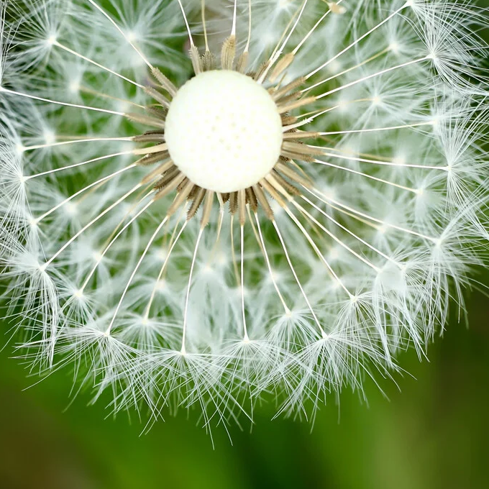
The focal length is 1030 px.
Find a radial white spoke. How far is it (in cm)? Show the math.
Pixel: (374, 160)
Opposite edges: (306, 144), (447, 170)
Apparent span = √((447 − 306)² + (170 − 144)²) = 143 px
True span ≈ 1.1 cm
Distance from the camera = focal length × true span / apparent span = 1030 × 1.1 / 143 = 7.9 cm
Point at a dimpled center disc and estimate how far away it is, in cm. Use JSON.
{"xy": [224, 131], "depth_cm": 7.1}
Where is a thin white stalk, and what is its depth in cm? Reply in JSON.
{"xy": [188, 289], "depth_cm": 7.5}
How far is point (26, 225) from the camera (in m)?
0.078
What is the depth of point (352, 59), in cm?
8.2
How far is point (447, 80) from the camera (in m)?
0.076
